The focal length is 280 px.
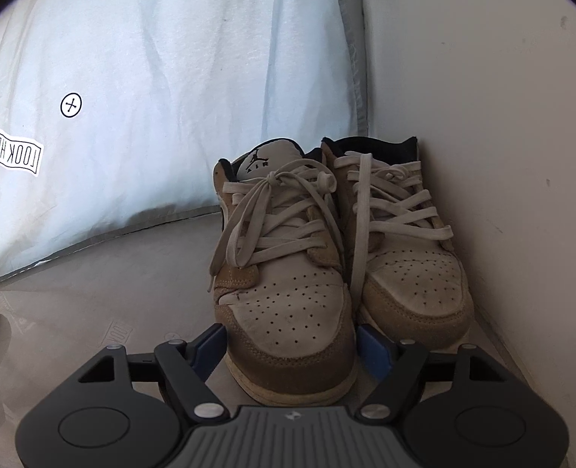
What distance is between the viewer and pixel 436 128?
21.9 cm

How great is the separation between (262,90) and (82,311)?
31.0cm

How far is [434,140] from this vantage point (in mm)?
227

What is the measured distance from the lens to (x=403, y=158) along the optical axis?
225 millimetres

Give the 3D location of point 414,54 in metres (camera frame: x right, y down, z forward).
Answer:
(0.118, -0.174, 0.209)

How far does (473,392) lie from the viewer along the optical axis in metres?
0.05

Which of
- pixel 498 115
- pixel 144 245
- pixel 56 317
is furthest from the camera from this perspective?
pixel 144 245

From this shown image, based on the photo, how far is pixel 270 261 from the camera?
166 mm

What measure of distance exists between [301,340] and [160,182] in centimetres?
28.0

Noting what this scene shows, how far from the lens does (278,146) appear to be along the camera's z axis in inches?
8.95

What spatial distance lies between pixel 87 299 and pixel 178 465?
29.8cm

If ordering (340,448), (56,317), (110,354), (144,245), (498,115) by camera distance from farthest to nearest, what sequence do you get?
1. (144,245)
2. (56,317)
3. (498,115)
4. (110,354)
5. (340,448)

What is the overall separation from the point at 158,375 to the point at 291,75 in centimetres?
31.3

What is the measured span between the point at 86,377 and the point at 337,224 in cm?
16.2

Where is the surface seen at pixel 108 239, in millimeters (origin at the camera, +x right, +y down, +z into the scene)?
(-249, 2, 336)

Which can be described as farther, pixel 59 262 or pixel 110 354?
pixel 59 262

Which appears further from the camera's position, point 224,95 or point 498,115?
point 224,95

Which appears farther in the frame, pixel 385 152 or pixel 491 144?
pixel 385 152

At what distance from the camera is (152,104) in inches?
10.46

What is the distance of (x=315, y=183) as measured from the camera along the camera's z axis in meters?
0.18

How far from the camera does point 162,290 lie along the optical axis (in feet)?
0.81

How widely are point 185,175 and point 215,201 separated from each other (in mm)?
52

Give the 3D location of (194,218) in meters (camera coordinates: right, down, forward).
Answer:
(-0.120, -0.021, 0.353)
